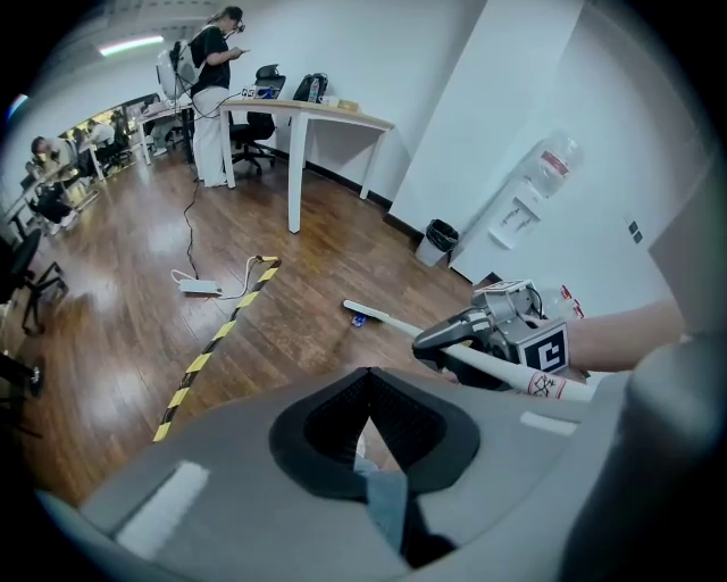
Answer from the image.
From the viewpoint of this photo, pixel (378,190) is 1573 millimetres away.
Pixel (372,274) lies at roughly 1066 millimetres from the camera.
From the lens, pixel (426,206) is about 1269 millimetres away.
